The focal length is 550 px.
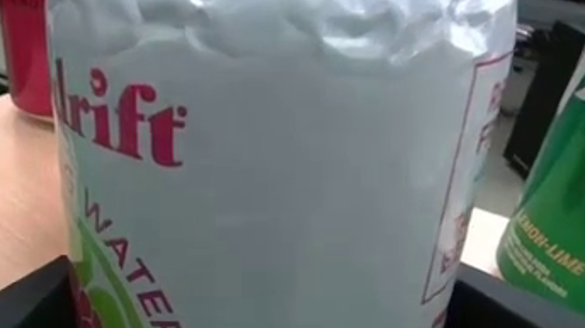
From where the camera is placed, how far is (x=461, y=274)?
98mm

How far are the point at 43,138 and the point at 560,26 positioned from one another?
2150 millimetres

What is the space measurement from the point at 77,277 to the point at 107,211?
1.8 centimetres

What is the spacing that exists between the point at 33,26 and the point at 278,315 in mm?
213

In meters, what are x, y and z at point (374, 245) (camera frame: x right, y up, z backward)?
(0.010, -0.010, -0.068)

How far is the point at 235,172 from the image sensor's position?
6.0 centimetres

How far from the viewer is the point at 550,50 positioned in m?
2.12

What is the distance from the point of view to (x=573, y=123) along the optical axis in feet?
0.56

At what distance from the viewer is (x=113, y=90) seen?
0.06 m

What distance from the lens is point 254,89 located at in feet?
0.19

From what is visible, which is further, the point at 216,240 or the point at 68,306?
the point at 68,306

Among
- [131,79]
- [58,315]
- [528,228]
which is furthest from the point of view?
[528,228]

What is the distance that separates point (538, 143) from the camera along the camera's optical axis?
2185 millimetres

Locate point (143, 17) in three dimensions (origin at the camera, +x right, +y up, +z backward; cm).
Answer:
(-1.5, 1.5, -5.7)

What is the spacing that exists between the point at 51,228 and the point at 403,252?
0.16 meters

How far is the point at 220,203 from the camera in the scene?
6.1 cm

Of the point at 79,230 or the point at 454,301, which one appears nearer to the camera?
the point at 79,230
